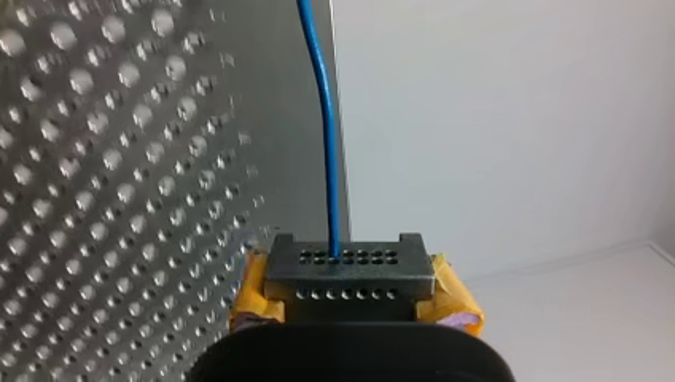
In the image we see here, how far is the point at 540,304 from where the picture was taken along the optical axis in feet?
4.045

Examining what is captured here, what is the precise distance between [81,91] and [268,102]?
0.081 meters

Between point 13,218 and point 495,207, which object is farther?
point 495,207

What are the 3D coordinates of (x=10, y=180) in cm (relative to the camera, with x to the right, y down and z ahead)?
(-15.5, -1.1, 22.6)

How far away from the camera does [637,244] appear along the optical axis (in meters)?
1.361

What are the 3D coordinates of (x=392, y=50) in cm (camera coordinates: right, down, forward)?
(8.3, -24.2, 75.1)

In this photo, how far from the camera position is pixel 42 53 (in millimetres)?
200

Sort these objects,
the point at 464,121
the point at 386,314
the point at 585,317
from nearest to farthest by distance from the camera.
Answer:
1. the point at 386,314
2. the point at 464,121
3. the point at 585,317

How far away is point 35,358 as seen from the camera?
0.290 metres

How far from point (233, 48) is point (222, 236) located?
0.106 metres

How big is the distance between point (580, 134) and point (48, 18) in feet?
3.629

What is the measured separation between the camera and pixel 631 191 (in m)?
1.222

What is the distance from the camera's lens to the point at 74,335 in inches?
11.27

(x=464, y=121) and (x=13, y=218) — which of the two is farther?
(x=464, y=121)

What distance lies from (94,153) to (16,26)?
0.061 meters

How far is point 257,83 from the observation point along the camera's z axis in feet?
0.740

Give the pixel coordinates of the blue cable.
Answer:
(330, 120)

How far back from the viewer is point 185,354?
31.6cm
